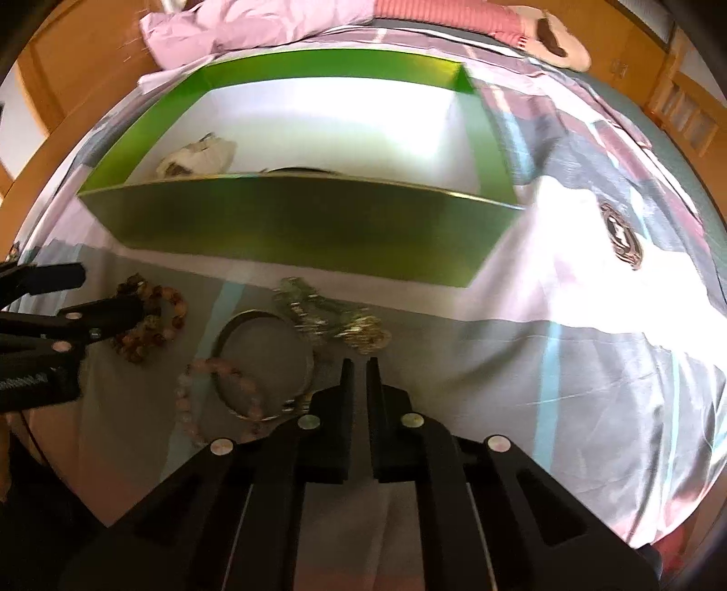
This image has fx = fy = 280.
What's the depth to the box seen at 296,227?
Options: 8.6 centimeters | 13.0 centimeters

13.0 centimeters

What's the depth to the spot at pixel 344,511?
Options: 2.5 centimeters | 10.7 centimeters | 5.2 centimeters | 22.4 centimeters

10.7 centimeters

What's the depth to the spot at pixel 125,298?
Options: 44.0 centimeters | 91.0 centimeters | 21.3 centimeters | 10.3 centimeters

10.3 centimeters

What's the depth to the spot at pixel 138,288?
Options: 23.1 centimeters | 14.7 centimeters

14.7 centimeters

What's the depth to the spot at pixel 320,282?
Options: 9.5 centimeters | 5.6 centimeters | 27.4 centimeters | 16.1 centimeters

16.1 centimeters

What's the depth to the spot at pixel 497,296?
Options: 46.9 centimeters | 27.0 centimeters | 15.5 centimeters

15.5 centimeters

